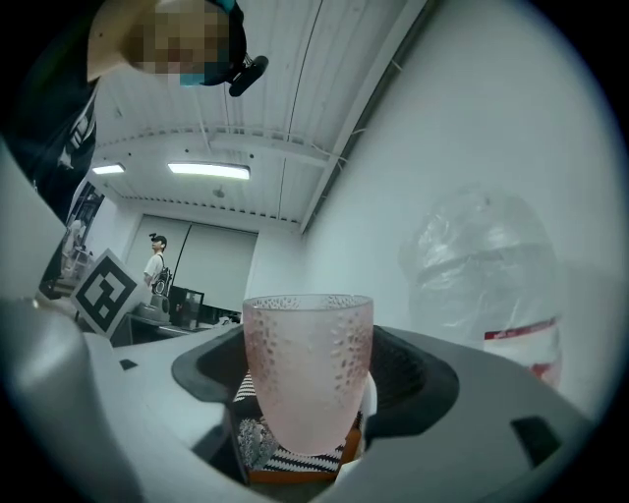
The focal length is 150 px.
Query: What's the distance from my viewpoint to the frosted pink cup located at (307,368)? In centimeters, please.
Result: 5.6 cm
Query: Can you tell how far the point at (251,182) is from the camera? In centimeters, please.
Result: 217.3 cm
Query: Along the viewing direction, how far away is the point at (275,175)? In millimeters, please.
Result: 2028 mm
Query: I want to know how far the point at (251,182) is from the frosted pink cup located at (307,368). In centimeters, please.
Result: 262.0 cm
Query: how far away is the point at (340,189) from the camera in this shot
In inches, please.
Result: 62.7 in
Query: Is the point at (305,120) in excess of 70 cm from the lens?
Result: Yes
